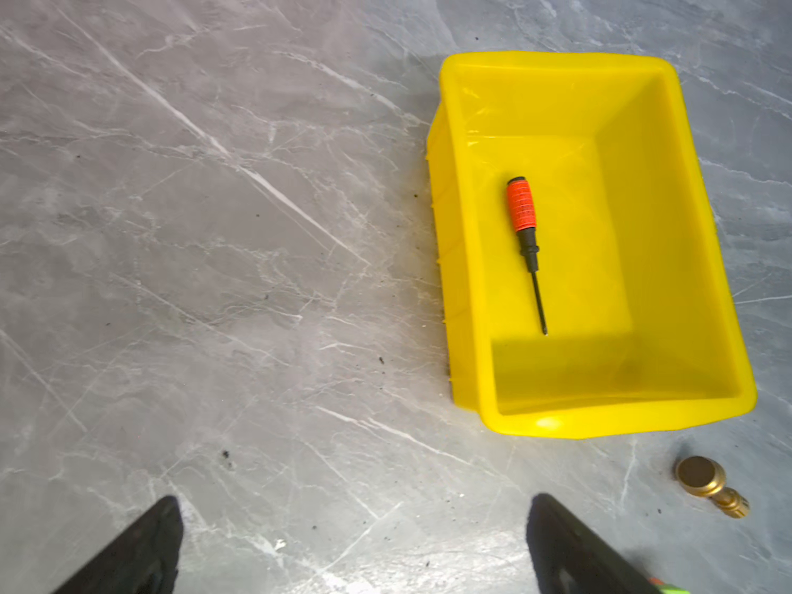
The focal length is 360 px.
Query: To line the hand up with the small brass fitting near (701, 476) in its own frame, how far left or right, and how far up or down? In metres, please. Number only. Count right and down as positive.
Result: 0.257, 0.134
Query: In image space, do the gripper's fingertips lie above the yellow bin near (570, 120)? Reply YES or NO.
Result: NO
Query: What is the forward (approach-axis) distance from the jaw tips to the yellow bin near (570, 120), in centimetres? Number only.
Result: 28.6
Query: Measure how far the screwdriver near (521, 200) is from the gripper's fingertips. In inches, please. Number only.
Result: 11.2
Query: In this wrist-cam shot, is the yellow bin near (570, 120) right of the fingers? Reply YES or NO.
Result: YES
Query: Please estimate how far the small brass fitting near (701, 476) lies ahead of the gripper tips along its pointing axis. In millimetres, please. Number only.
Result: 123
